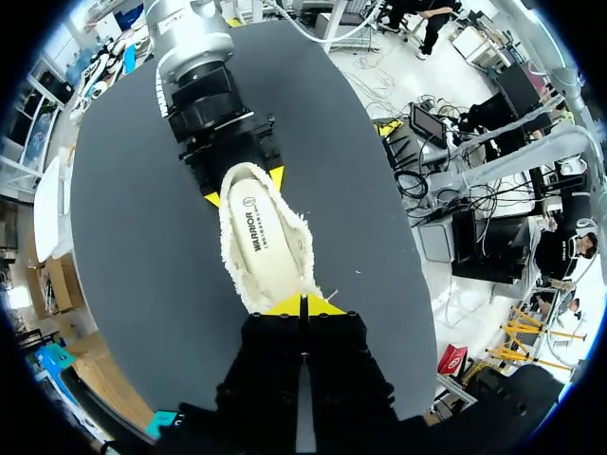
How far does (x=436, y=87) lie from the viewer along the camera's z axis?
1.36 m

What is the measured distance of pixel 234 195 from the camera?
24.5cm

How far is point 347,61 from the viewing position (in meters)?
1.20

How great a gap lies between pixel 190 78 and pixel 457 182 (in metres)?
1.15

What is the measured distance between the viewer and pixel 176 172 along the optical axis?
26.4cm

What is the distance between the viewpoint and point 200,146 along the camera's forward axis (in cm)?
21.6

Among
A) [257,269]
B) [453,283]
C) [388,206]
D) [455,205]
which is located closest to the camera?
[257,269]

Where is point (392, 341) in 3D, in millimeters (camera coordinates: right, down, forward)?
(157, 215, 292)

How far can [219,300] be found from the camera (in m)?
0.26

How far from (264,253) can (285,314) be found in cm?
16.1

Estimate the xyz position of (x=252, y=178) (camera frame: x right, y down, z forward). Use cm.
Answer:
(-6.8, -5.8, 25.1)

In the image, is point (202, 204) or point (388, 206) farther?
point (388, 206)

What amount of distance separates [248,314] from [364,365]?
0.786 feet

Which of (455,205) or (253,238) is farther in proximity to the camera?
(455,205)

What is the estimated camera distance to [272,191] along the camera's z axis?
24.2 centimetres

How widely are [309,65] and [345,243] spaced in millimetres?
348

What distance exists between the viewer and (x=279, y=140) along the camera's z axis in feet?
0.95

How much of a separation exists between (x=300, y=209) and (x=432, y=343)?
391mm

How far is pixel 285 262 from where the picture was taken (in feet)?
0.83

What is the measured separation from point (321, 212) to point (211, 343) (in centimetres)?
27.2

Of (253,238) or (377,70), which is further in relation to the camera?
(377,70)

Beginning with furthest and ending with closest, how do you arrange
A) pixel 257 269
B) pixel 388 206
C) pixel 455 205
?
1. pixel 455 205
2. pixel 388 206
3. pixel 257 269

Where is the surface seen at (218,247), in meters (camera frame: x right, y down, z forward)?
(-0.124, 0.036, 0.266)
